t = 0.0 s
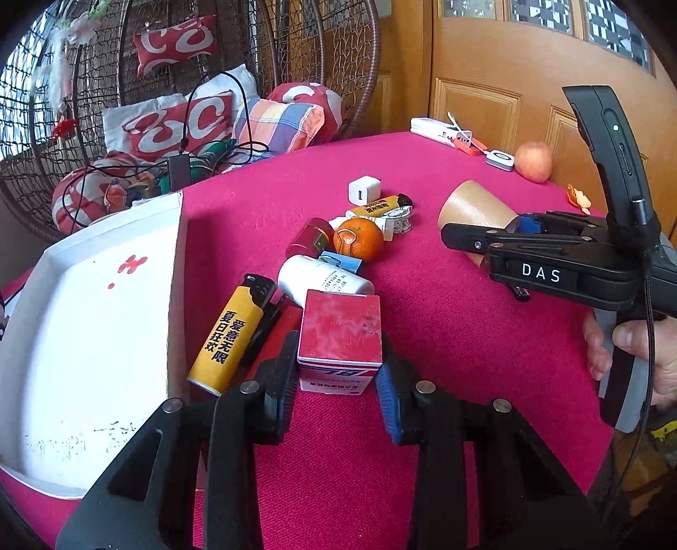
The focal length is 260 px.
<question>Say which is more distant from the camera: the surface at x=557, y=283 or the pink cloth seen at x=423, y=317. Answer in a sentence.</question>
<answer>Of the surface at x=557, y=283 and the pink cloth seen at x=423, y=317, the more remote from the camera is the pink cloth seen at x=423, y=317.</answer>
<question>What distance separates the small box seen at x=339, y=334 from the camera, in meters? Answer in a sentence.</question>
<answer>The small box seen at x=339, y=334 has a depth from the camera of 0.101 meters.</answer>
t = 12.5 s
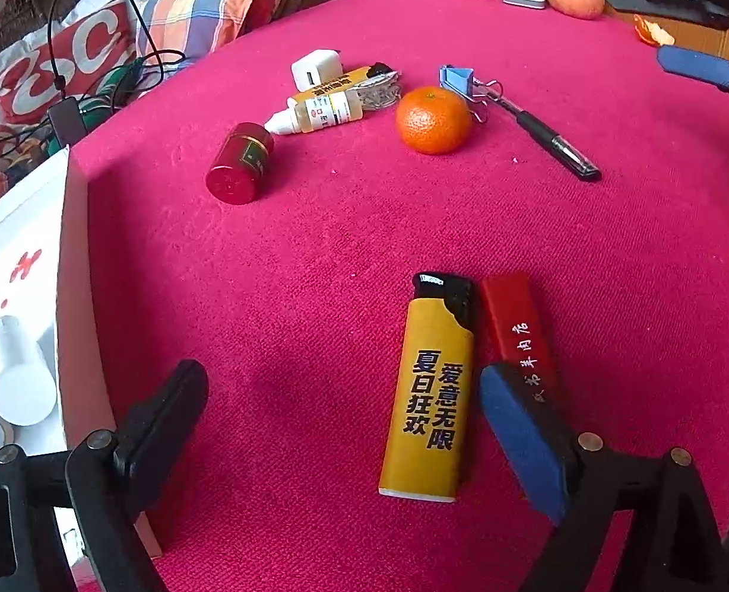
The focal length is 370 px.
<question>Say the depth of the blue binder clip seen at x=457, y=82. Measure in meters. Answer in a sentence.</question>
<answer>Relative to the camera, the blue binder clip seen at x=457, y=82 sits at a depth of 0.179 meters.</answer>
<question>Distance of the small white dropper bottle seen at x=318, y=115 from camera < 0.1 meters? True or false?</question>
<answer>false</answer>
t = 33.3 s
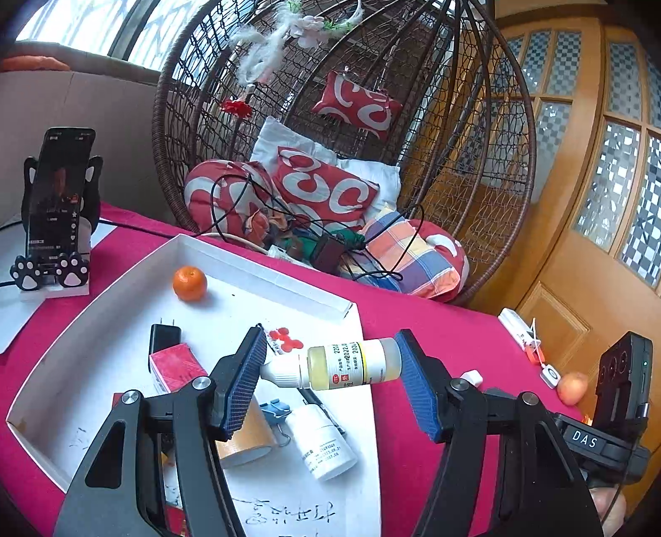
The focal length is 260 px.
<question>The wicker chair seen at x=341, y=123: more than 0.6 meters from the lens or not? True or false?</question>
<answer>true</answer>
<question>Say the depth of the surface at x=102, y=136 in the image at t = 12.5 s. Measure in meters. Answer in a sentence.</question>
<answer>The scene depth at the surface at x=102, y=136 in the image at t = 12.5 s is 0.284 meters.</answer>
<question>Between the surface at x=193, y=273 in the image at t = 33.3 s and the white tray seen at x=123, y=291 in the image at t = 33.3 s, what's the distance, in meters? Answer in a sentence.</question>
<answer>The direct distance between the surface at x=193, y=273 in the image at t = 33.3 s and the white tray seen at x=123, y=291 in the image at t = 33.3 s works out to 0.082 meters.</answer>
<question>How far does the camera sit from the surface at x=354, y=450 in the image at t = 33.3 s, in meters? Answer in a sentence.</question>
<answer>The estimated depth of the surface at x=354, y=450 in the image at t = 33.3 s from the camera is 0.174 meters.</answer>
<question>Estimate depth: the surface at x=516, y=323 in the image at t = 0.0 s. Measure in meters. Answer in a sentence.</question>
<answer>Along the camera's viewing axis, the surface at x=516, y=323 in the image at t = 0.0 s is 0.165 meters out.</answer>
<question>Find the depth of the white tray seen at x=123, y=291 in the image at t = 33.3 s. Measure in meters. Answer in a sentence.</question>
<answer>The depth of the white tray seen at x=123, y=291 in the image at t = 33.3 s is 0.188 meters.</answer>
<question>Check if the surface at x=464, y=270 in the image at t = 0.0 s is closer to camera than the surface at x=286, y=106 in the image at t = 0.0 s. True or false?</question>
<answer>true</answer>
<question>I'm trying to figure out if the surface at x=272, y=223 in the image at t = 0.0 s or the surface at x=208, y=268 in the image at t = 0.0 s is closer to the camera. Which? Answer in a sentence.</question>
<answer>Of the surface at x=272, y=223 in the image at t = 0.0 s and the surface at x=208, y=268 in the image at t = 0.0 s, the one in front from the camera's view is the surface at x=208, y=268 in the image at t = 0.0 s.</answer>
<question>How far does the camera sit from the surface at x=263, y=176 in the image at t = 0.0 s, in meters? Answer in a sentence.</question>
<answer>In camera coordinates, the surface at x=263, y=176 in the image at t = 0.0 s has a depth of 0.367 meters.</answer>
